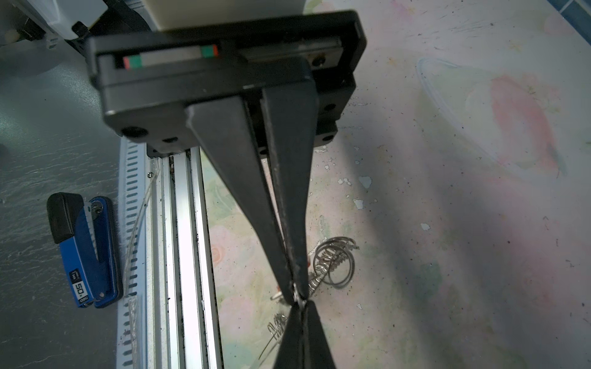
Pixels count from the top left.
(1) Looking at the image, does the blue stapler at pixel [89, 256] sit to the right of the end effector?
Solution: no
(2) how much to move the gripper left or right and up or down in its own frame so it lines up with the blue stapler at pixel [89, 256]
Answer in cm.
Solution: left by 28.5, then down by 11.1
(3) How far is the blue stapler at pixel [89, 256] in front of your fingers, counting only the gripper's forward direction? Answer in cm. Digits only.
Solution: 14.9
